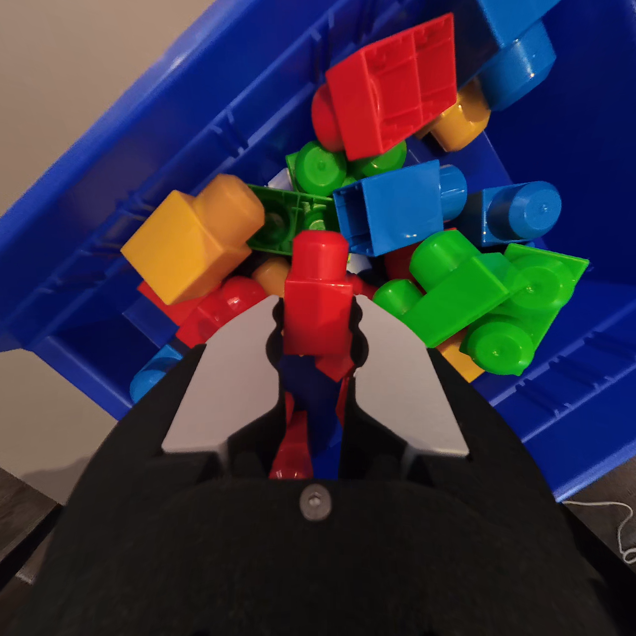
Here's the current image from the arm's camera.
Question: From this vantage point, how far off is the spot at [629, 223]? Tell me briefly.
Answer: Close to 5.5 inches.

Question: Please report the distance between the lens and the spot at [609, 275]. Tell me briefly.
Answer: Depth: 6.6 inches.

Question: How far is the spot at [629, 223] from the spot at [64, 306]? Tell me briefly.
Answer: Straight line: 11.4 inches.

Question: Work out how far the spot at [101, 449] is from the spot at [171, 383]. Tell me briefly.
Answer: Approximately 0.8 inches.

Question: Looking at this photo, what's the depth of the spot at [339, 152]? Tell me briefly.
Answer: Estimated at 5.3 inches.

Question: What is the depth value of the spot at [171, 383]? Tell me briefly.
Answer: Close to 3.1 inches.

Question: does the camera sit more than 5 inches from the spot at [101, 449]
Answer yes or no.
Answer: no

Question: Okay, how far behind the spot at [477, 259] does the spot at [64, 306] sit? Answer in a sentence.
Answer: My estimate is 1.1 inches.

